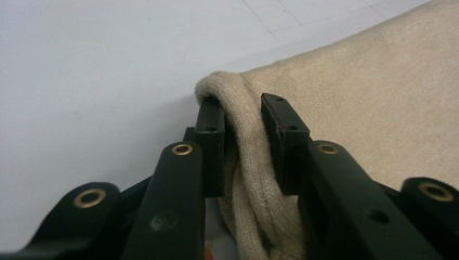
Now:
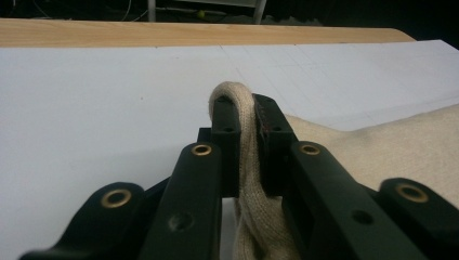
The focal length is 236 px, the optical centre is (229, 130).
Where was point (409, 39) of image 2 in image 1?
out of view
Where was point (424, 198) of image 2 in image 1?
on the gripper
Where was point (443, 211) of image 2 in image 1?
on the gripper
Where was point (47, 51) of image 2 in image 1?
out of view
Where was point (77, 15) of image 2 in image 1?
out of view
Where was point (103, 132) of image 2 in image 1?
[12, 45]
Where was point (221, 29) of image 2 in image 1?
out of view
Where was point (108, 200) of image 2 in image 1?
on the gripper
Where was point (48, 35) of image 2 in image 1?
out of view
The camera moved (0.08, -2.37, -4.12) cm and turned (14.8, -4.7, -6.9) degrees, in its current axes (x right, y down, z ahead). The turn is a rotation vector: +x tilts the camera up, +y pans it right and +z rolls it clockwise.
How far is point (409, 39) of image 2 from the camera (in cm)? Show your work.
Match in image 1: out of view, so can't triangulate
Depth by eye ~ 53.8 cm
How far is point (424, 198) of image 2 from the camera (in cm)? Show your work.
Match in image 1: it moves with the camera, so can't triangulate
Depth by eye ~ 5.9 cm
